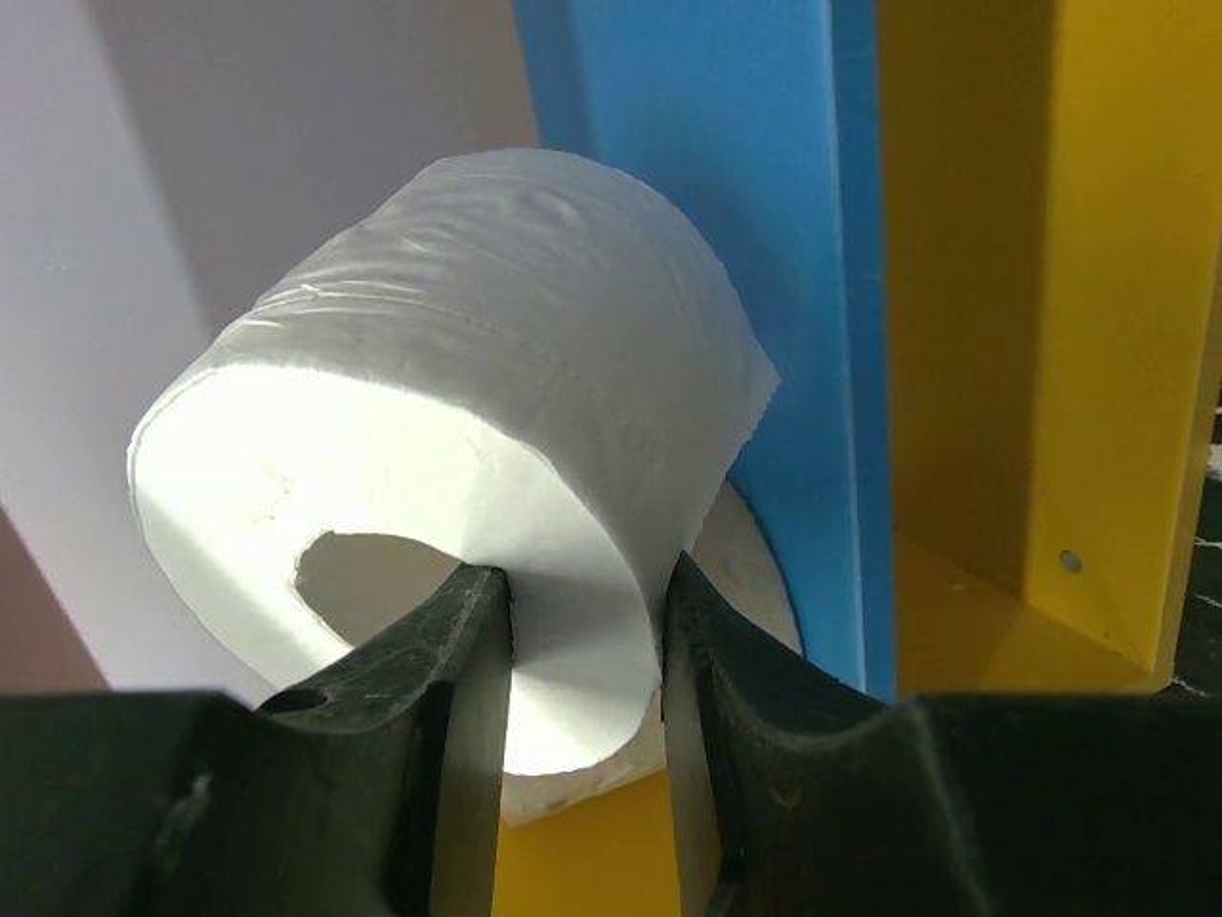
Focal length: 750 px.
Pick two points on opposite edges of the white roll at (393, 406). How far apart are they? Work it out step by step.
Physical size ≈ 8.4 cm
Opposite edges: (219, 338), (699, 527)
Size in the image = √((699 - 219)² + (527 - 338)²) = 516 px
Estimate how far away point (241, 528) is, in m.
0.131
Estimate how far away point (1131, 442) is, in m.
0.263
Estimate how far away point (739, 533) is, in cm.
24.3
